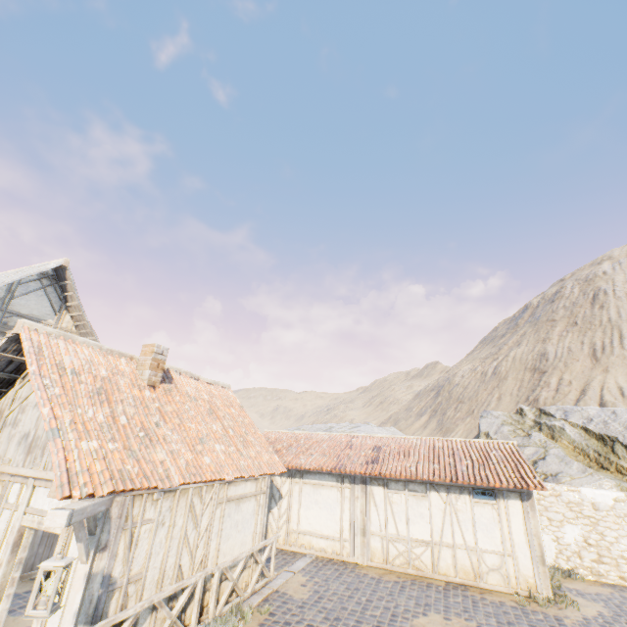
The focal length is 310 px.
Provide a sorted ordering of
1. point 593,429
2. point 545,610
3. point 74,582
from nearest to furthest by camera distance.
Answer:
point 74,582, point 545,610, point 593,429

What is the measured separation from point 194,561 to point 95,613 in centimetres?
230

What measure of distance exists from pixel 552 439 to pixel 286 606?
707 inches

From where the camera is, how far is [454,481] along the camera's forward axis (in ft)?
34.7

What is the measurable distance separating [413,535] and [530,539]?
362cm

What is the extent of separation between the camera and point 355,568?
36.0 ft

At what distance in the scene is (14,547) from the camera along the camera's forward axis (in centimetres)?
581

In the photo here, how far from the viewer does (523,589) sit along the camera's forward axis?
31.8 feet

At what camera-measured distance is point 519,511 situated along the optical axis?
1040 centimetres

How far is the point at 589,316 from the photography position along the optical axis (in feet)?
167

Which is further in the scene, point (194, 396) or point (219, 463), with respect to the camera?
point (194, 396)

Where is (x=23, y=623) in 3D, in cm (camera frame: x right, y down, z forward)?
(-626, 668, 675)

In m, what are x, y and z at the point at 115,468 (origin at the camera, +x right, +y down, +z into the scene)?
(-3.61, 2.82, 5.70)

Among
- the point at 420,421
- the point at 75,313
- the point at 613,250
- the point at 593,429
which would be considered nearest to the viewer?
the point at 75,313

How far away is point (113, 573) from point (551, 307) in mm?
77555

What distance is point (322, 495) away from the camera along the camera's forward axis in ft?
41.9

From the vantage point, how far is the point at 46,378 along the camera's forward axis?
618 cm

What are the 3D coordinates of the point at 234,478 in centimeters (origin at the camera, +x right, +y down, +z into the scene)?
(-215, 450, 855)

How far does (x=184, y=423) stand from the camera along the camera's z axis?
28.3ft

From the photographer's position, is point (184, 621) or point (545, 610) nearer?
point (184, 621)

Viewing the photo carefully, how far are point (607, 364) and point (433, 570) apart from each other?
44137 millimetres

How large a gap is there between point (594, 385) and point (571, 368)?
6.19 meters

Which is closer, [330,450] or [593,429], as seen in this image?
[330,450]
